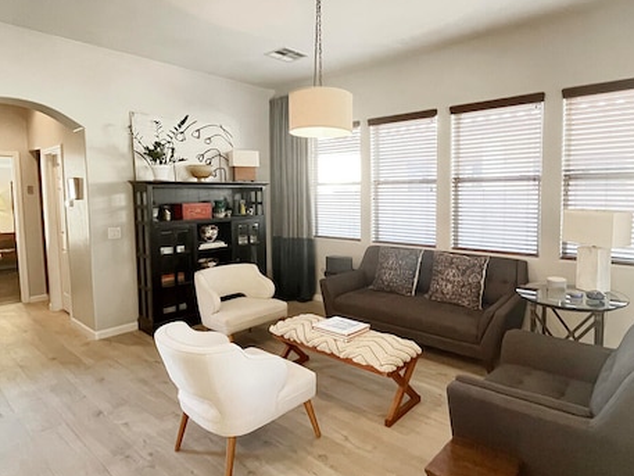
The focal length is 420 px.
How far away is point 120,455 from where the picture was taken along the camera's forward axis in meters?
2.58

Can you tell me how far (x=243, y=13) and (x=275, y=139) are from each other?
2513 mm

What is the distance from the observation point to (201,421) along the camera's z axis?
2334 mm

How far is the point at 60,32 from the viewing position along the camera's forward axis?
4.11 metres

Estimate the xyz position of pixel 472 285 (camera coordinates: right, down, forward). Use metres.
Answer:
(1.47, 0.45, 3.89)

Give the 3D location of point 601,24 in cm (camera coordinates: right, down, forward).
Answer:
(233, -175, 330)

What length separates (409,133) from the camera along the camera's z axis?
15.5 ft

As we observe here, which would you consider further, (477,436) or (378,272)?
(378,272)

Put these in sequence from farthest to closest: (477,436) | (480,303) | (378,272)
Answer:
(378,272) > (480,303) > (477,436)

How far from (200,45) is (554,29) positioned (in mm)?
3311

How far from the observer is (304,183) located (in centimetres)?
573

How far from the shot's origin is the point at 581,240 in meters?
2.92

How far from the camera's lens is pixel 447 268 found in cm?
411

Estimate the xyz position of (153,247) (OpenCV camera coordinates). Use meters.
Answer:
(-1.72, 0.11, 4.67)

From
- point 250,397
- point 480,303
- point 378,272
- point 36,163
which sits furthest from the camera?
point 36,163

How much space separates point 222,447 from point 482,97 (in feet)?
12.3

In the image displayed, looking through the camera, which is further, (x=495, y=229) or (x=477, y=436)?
(x=495, y=229)

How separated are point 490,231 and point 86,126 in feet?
13.7

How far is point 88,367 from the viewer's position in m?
3.94

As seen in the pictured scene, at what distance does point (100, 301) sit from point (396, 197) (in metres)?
3.41

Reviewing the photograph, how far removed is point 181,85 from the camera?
16.9ft

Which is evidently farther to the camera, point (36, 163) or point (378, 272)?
point (36, 163)

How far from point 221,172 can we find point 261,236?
3.19 ft
